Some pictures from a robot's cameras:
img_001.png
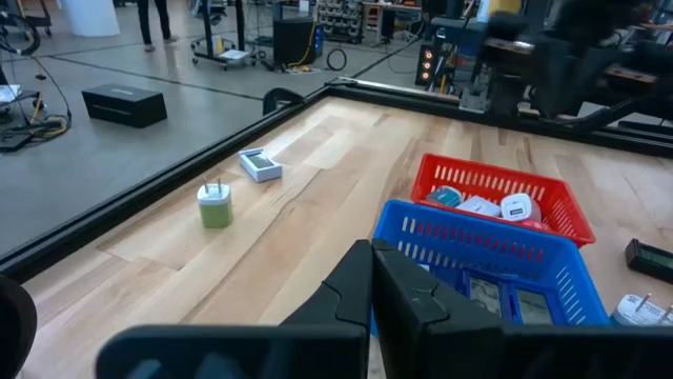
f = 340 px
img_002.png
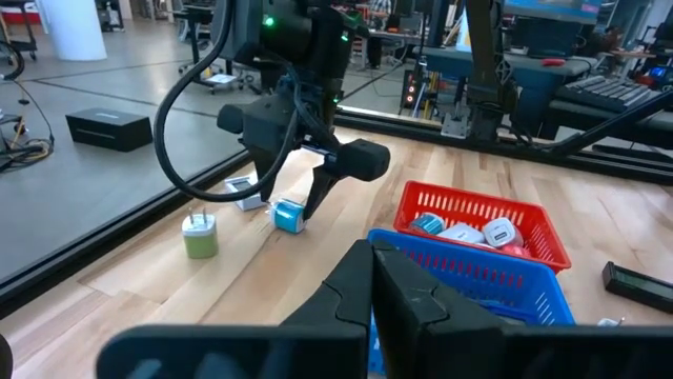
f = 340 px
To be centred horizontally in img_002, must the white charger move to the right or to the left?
Left.

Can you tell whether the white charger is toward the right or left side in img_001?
Right.

